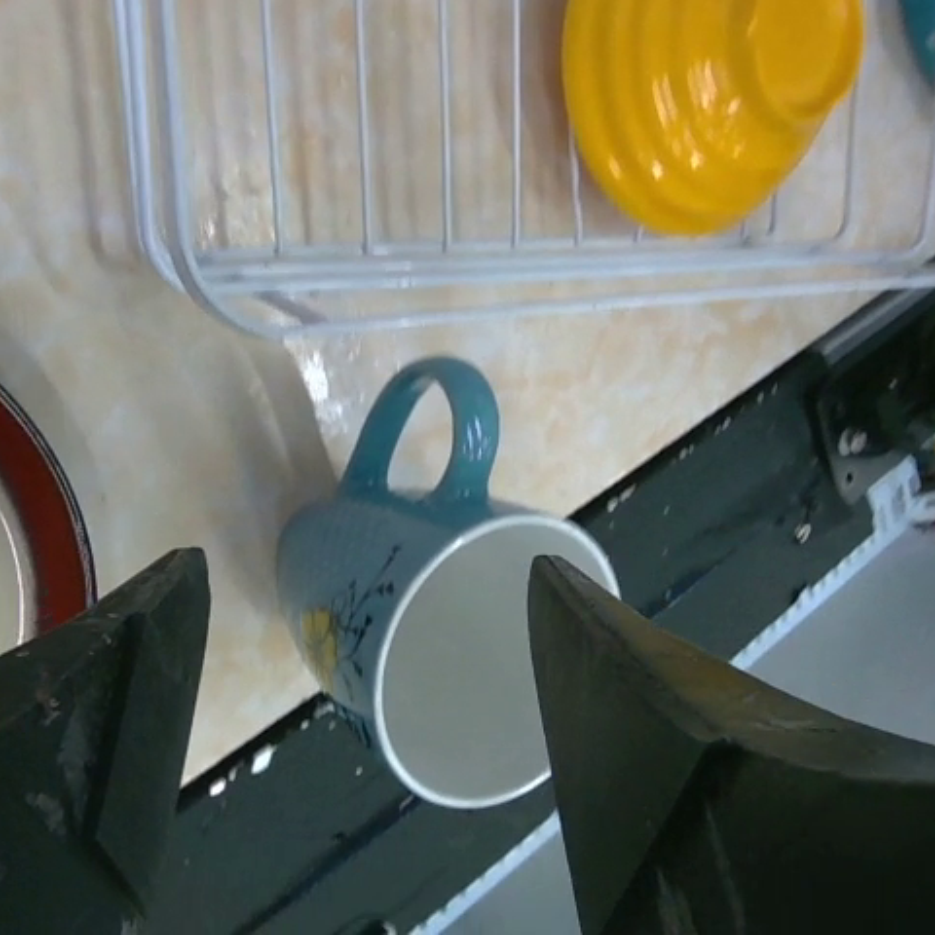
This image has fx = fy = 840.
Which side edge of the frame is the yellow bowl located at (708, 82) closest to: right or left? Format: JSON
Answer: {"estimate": "right"}
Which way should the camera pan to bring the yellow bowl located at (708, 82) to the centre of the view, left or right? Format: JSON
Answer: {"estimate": "right"}
